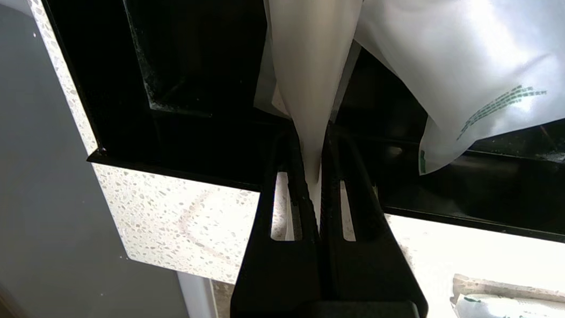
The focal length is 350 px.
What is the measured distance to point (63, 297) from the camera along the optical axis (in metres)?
1.103

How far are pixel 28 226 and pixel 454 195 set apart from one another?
3.620 feet

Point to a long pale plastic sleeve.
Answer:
[308,34]

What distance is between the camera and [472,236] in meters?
0.203

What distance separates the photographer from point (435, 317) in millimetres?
257

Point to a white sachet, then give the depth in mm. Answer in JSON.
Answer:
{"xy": [475, 59], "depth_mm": 101}

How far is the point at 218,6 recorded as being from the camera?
0.465ft

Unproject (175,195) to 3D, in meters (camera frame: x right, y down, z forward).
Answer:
(-0.075, 0.026, 0.247)

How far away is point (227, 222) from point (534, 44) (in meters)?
0.203

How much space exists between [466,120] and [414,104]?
0.035 m

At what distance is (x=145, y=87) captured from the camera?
0.174 m

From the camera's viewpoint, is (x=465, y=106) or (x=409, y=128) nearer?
(x=465, y=106)

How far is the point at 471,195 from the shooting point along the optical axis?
0.134m

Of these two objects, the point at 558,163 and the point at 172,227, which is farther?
the point at 172,227

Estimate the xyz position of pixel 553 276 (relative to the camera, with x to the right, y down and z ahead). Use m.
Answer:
(0.158, 0.068, 0.205)

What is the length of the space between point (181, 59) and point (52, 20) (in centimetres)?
5.3

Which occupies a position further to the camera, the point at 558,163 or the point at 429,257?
the point at 429,257

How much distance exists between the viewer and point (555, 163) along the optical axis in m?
0.145

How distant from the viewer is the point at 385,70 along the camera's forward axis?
0.140 metres
